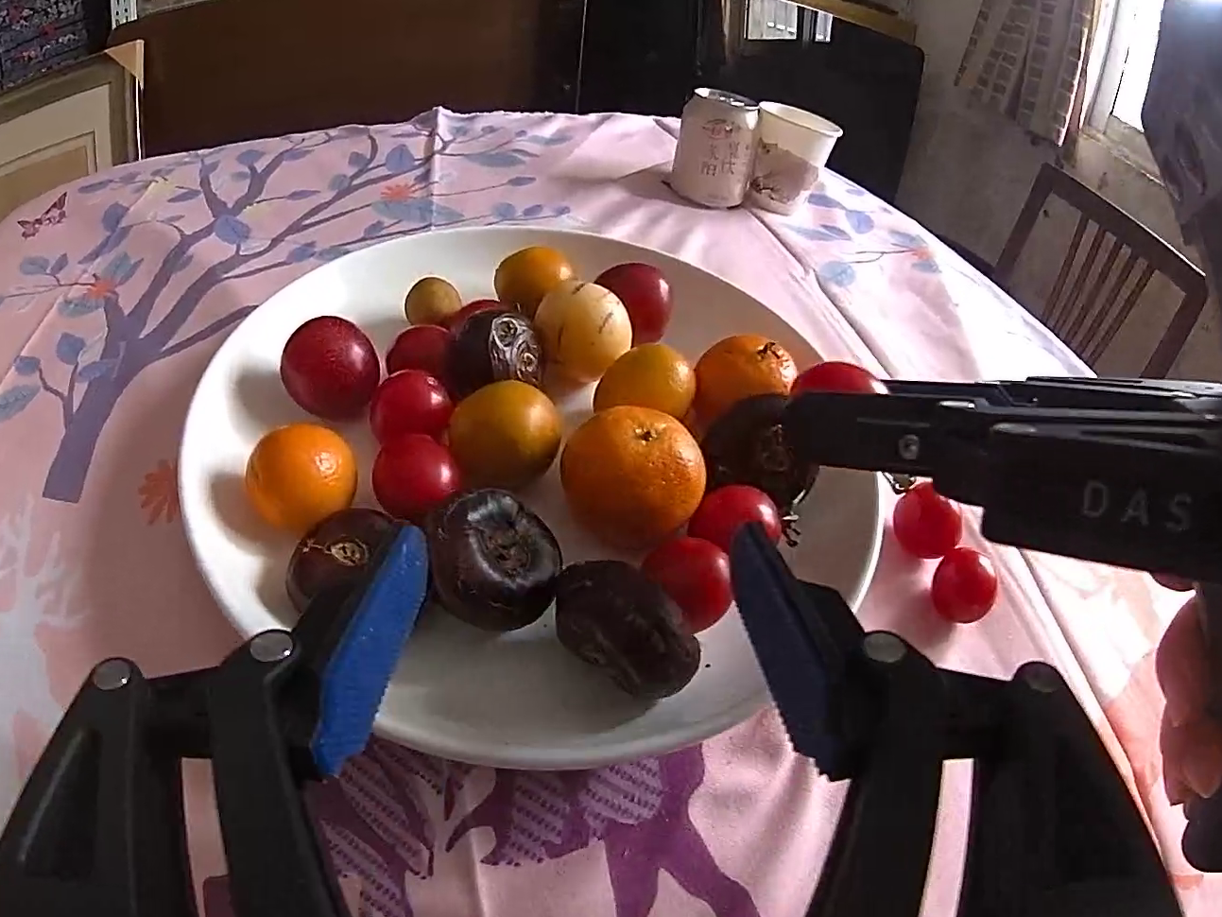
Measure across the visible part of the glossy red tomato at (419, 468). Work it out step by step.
Physical size ~ 2.8 cm
Edges: (377, 499), (447, 449)
Apparent size = sqrt((447 - 377)**2 + (499 - 449)**2) = 86 px
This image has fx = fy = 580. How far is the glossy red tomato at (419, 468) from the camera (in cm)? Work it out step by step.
Distance from the camera = focal length * physical size / apparent size = 580 * 2.8 / 86 = 18.9 cm
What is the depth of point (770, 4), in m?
1.011
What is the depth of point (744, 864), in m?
0.118
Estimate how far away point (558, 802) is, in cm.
13.1
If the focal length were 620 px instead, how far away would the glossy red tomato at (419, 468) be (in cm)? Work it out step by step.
Distance from the camera = focal length * physical size / apparent size = 620 * 2.8 / 86 = 20.2 cm
